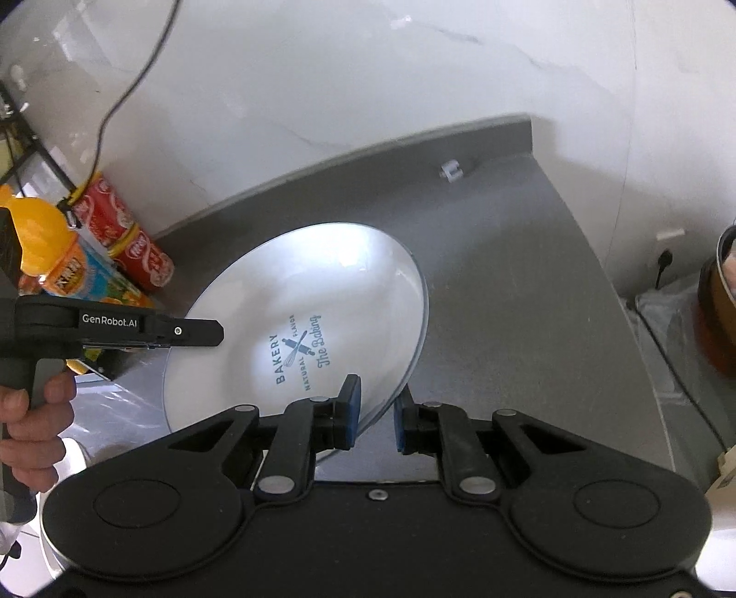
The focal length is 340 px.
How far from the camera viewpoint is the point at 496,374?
0.229m

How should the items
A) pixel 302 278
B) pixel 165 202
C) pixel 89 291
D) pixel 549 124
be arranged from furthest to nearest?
pixel 165 202
pixel 549 124
pixel 89 291
pixel 302 278

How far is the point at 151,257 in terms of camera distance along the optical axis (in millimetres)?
412

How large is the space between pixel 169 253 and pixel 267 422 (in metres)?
0.489

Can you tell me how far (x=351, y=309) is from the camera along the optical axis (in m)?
0.191

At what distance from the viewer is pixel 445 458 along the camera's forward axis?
6.7 centimetres

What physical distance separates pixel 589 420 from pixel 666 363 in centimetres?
34.7

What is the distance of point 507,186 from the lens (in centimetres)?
33.3

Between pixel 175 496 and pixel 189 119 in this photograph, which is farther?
pixel 189 119

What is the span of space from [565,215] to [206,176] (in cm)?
42.3

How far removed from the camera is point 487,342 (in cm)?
24.5

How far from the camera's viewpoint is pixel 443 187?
0.362 metres

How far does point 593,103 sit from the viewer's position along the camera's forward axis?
0.993 ft

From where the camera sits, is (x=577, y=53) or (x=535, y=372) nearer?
(x=535, y=372)

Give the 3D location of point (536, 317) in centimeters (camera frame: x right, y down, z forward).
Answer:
(12.2, 1.0, 24.3)

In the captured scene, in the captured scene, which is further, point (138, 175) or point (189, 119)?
point (138, 175)

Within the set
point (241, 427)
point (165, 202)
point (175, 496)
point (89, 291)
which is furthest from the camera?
point (165, 202)

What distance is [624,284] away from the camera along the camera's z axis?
0.593 metres

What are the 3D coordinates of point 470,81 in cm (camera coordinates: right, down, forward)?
(9.9, -24.0, 30.2)

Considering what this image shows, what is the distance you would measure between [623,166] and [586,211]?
0.325ft

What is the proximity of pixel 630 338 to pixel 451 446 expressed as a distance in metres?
0.219

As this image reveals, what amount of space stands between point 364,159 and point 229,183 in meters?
0.180

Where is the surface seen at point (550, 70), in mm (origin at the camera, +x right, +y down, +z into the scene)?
(193, -261, 279)
